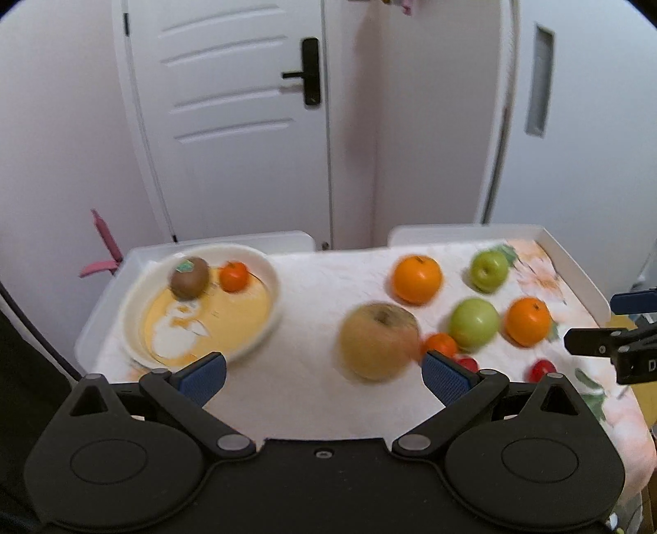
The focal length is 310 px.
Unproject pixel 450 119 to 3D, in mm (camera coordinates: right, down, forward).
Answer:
(241, -319, 495)

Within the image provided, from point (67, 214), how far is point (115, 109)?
1.586 ft

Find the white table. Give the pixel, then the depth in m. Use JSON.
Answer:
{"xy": [575, 266], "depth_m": 0.332}

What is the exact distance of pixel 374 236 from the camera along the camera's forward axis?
1.356 metres

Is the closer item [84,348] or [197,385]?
[197,385]

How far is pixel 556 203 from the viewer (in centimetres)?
45.9

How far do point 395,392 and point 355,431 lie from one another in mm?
52

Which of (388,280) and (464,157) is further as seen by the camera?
(464,157)

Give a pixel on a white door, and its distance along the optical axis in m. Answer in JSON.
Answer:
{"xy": [229, 115], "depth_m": 0.989}

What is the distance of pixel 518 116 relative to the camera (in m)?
0.354

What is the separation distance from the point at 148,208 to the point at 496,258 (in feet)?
4.304

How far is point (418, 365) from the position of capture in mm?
278

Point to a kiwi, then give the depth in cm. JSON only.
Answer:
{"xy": [189, 278], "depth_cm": 32.9}

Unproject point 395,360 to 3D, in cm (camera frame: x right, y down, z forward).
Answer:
(5.6, 6.1, 23.8)

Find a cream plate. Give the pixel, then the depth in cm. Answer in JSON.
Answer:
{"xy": [263, 263], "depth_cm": 36.3}

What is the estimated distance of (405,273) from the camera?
326mm

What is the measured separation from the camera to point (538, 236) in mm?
410

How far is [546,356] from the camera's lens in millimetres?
270

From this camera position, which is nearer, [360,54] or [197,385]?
[197,385]

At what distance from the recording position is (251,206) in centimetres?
125.5

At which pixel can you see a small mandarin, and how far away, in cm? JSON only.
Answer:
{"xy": [235, 276], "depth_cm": 34.4}

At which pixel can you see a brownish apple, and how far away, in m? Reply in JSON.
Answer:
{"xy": [377, 339], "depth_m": 0.237}

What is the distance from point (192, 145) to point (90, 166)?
1.408ft
